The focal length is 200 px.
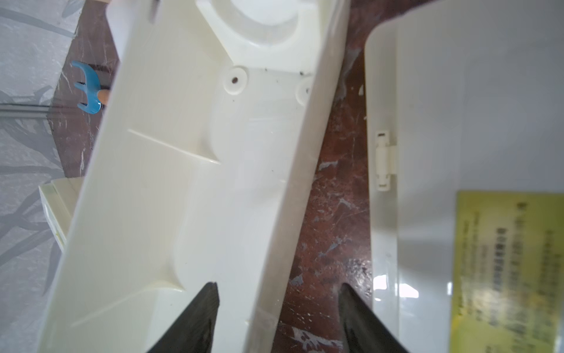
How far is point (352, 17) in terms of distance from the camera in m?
0.118

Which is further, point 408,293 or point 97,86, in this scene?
point 97,86

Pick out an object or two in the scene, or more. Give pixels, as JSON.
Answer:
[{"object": "tray", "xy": [183, 183]}]

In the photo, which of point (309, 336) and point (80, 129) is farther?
point (80, 129)

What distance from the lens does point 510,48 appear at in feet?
0.219

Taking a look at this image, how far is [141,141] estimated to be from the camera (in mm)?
124

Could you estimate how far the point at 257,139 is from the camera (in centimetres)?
15.9

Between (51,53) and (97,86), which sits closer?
(97,86)

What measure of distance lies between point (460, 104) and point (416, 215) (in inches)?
1.77

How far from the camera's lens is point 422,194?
87 mm

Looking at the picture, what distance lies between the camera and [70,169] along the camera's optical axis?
56.5 cm

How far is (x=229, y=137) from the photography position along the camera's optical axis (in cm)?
16.4

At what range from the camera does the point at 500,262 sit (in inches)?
3.06

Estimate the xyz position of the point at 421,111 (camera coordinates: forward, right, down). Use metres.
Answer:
(0.082, 0.061, -0.026)

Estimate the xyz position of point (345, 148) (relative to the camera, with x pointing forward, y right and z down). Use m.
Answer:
(0.135, 0.047, -0.019)

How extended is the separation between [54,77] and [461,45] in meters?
0.814

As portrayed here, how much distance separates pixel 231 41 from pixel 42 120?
88.1 centimetres

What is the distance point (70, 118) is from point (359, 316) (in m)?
0.677
